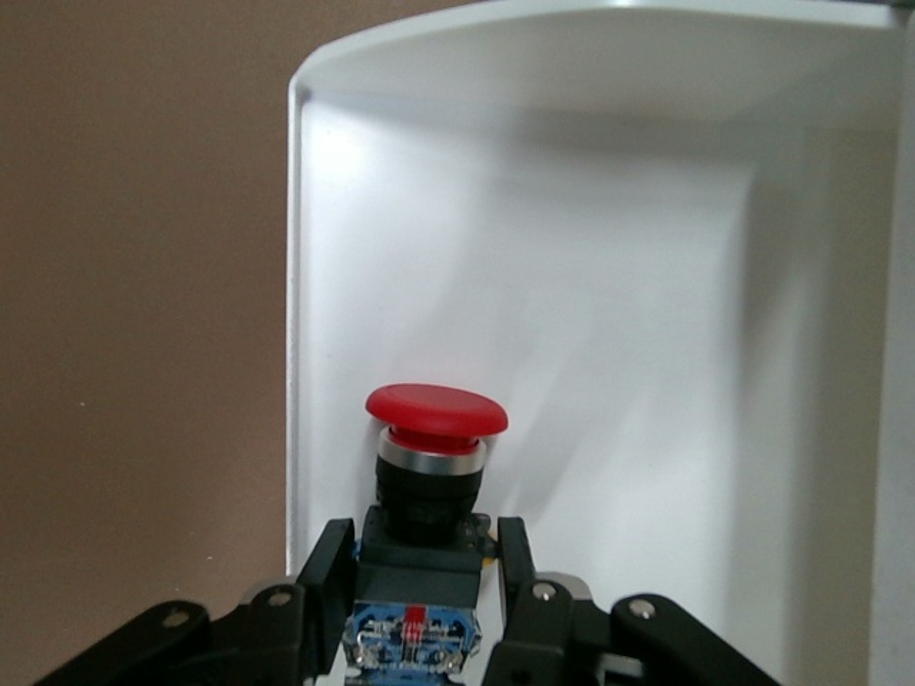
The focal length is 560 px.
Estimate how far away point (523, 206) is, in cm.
15.4
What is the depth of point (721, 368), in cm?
16.5
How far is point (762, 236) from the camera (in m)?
0.168
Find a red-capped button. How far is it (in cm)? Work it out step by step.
Position in the image: (431, 418)
Edge pixels: (367, 407), (504, 430)
Apparent span = √((504 − 367)² + (430 − 407)²) = 139 px
True span ≈ 3.5 cm
Depth = focal length × true span / apparent span = 560 × 3.5 / 139 = 14.1 cm
